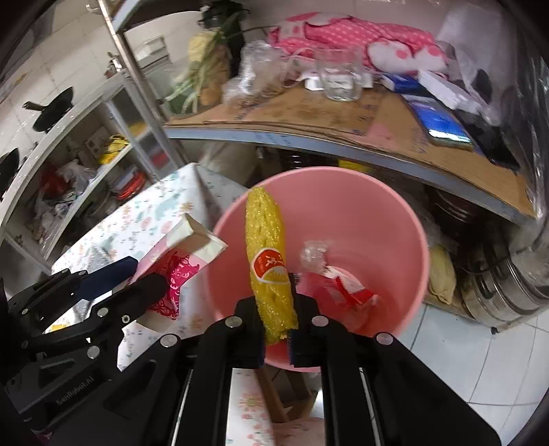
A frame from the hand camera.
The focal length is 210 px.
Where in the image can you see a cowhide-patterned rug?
no cowhide-patterned rug in view
